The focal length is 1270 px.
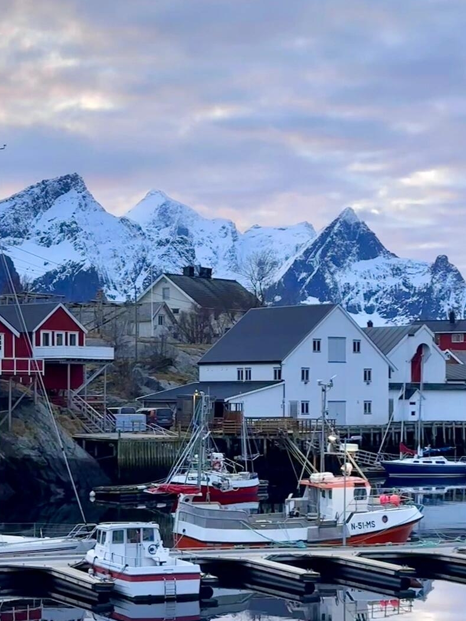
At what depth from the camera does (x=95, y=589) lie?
34.0 meters

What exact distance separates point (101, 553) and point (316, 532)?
9.63 m

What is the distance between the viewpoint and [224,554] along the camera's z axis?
39.8 metres

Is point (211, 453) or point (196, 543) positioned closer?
point (196, 543)

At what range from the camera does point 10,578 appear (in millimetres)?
37640

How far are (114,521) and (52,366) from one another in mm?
23671

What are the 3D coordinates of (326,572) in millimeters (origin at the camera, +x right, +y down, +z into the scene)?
(2967, 8286, 39548)

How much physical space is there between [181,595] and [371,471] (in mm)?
40679

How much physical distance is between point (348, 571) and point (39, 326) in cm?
3968

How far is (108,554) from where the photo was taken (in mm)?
35490

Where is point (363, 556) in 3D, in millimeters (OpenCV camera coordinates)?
(4153, 7838, 39858)

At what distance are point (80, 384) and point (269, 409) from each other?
11.9 m

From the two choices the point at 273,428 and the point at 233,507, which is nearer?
the point at 233,507

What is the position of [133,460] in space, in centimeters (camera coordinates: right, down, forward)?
(-537, 813, 6813)

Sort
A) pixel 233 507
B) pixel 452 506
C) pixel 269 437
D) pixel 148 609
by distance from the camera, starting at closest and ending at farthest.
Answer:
pixel 148 609, pixel 233 507, pixel 452 506, pixel 269 437

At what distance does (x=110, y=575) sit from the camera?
35.1 metres

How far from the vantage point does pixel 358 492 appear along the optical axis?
4579 centimetres

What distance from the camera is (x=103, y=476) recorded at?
6745 cm

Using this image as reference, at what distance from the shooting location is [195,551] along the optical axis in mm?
40482

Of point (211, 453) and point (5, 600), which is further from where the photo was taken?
point (211, 453)

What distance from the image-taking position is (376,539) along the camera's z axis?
43824mm

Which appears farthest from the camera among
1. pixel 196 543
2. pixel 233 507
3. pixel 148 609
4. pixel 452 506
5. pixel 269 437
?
pixel 269 437

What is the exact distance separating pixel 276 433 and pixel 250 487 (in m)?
19.7
